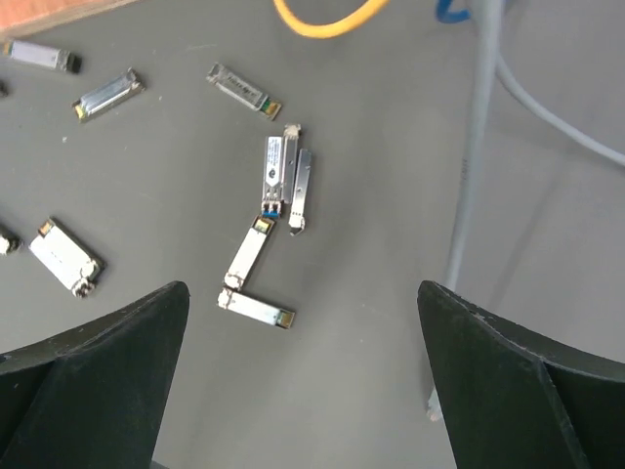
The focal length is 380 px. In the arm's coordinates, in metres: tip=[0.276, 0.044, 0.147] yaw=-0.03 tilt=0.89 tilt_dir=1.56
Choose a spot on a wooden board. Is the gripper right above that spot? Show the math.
Wooden board: pixel (22, 17)
Going straight down, the gripper lands at: (307, 268)
Gap right in the image ~ -0.207 m
Gap up in the image ~ 0.179 m
Image right, in the arm's axes = (cos(yaw), sin(yaw)) = (cos(-0.03), sin(-0.03)) = (1.000, -0.030)
Image up, in the arm's axes = (-sin(yaw), cos(yaw)) = (0.030, 1.000)
Move = gap right * image right + gap up * image up = -0.207 * (1.000, -0.030) + 0.179 * (0.030, 1.000) = (-0.202, 0.185) m
Goal = tip + move = (0.276, 0.044) + (-0.202, 0.185) = (0.074, 0.229) m
Distance to move = sqrt((-0.202)**2 + 0.185**2) = 0.274 m
Lined up (within 0.02 m)? 0.274 >= 0.02, so no
